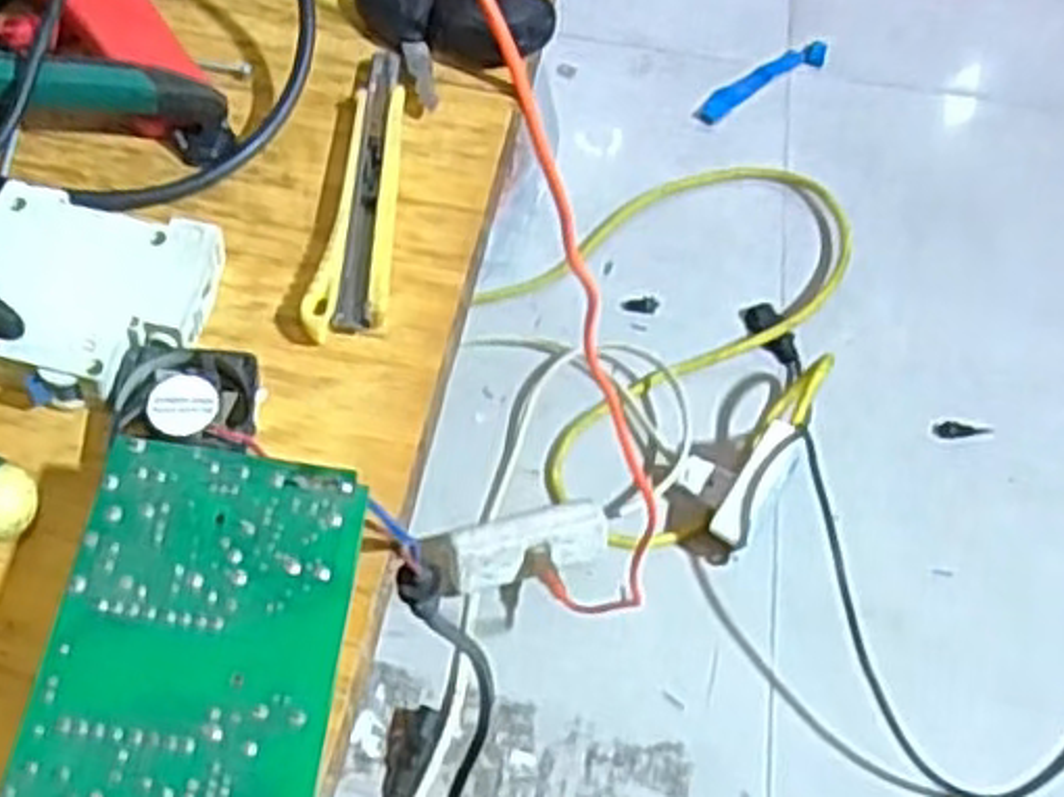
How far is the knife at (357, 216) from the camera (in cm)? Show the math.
Opposite edges: (397, 55), (322, 343)
Physical span across the view ≈ 10.1 cm
Span in pixels = √((397 − 322)² + (343 − 55)²) = 298 px
Focal length ≈ 1230 px
Distance = focal length × physical span ÷ span in pixels = 1230 × 10.1 ÷ 298 = 41.7 cm
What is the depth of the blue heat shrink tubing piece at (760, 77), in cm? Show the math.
Opposite edges: (694, 117), (827, 46)
Physical span across the view ≈ 15.4 cm
Span in pixels = √((827 − 694)² + (117 − 46)²) = 151 px
Distance = focal length × physical span ÷ span in pixels = 1230 × 15.4 ÷ 151 = 125.4 cm
